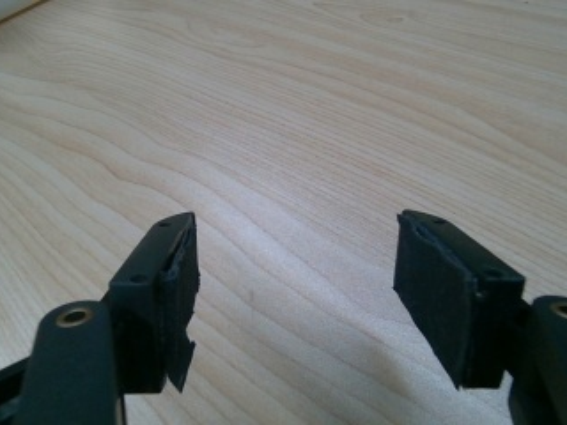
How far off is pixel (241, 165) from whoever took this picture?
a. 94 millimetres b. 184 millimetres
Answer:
b.
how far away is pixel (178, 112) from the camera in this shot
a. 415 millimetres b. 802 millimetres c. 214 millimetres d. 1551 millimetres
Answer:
c.
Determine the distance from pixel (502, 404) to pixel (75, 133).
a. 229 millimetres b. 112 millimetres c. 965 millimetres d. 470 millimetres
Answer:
a.
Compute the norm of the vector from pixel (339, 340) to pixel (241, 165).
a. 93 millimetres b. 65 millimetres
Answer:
a.
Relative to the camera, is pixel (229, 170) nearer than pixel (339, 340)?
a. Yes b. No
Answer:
b.
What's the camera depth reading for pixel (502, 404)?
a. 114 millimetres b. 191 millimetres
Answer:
a.
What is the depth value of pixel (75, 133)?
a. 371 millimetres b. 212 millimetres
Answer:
b.
